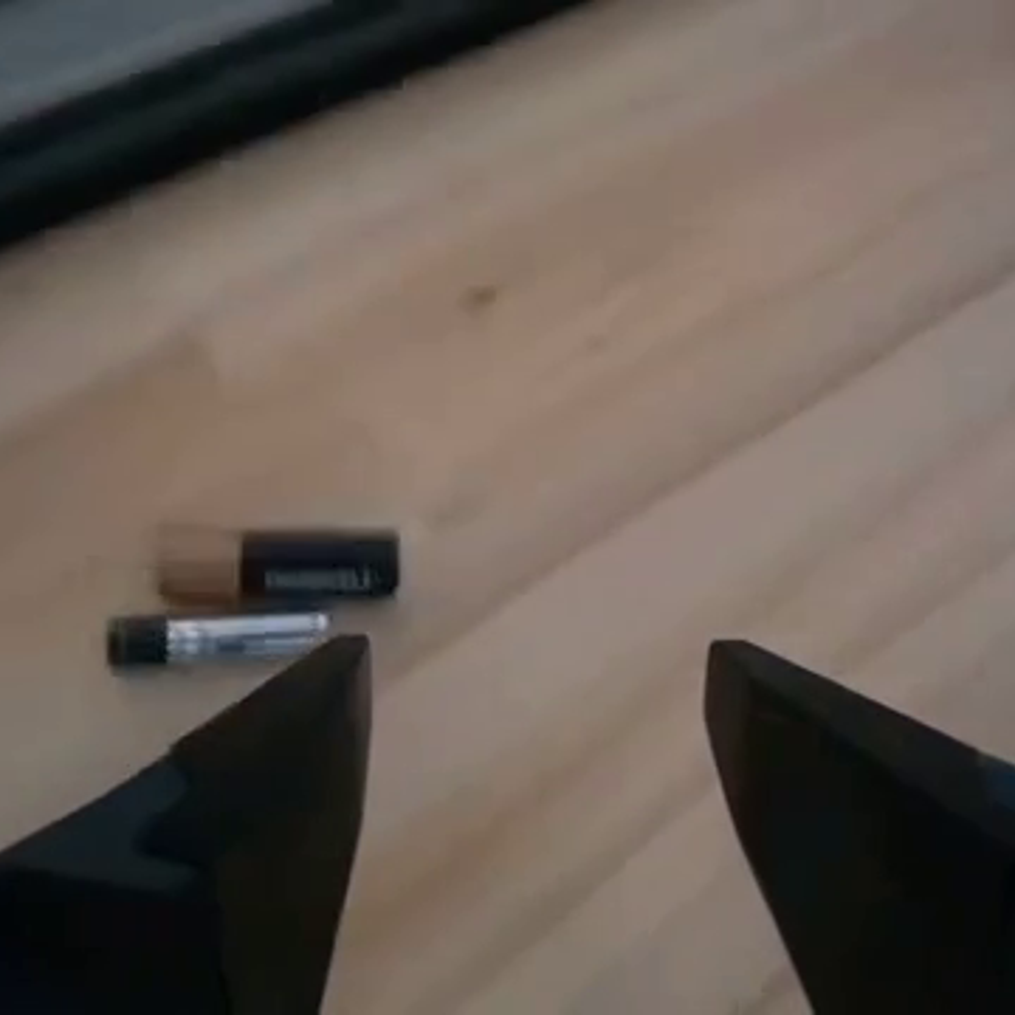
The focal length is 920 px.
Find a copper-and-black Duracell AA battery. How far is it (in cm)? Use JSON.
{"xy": [224, 565], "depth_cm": 18.6}
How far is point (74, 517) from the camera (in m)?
0.187
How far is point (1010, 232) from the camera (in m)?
0.252
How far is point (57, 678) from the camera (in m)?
0.176
